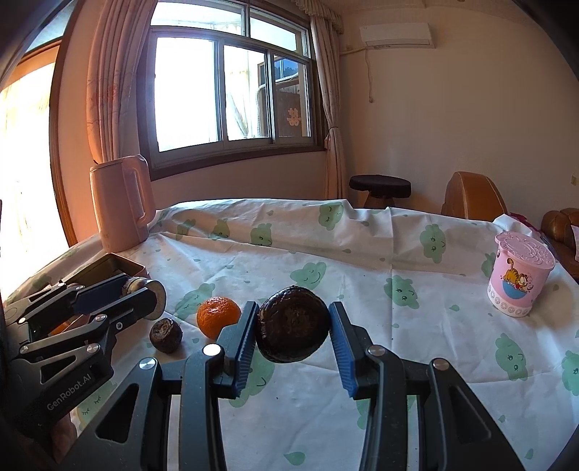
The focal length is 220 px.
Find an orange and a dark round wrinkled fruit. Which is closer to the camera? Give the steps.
Orange: at (218, 313), depth ≈ 19.5 cm
Dark round wrinkled fruit: at (292, 328), depth ≈ 10.2 cm
Comparison: 10.2 < 19.5
Closer to the camera: dark round wrinkled fruit
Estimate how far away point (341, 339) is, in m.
0.090
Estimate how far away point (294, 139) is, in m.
1.925
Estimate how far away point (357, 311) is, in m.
0.226
